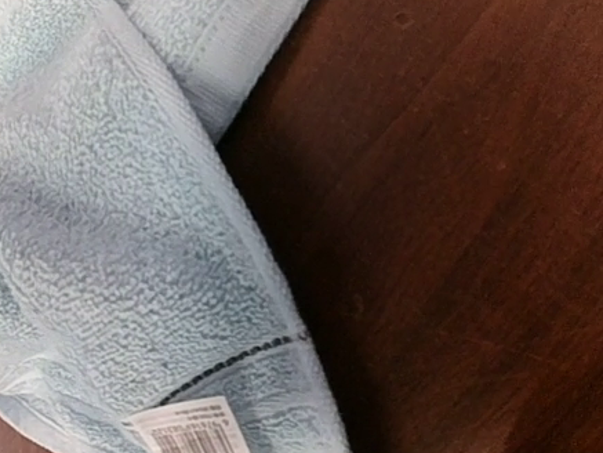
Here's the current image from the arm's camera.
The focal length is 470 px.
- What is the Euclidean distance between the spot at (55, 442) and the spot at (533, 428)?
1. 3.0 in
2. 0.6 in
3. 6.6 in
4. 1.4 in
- 3.
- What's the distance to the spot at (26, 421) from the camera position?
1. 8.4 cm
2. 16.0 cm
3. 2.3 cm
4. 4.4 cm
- 2.
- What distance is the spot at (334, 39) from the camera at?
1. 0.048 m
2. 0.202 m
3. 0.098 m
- 3.
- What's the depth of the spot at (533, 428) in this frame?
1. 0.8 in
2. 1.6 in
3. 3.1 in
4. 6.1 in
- 3.
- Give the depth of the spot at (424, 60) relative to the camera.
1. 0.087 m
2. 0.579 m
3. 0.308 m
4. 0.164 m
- 1.
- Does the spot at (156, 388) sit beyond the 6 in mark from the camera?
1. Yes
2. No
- 2.
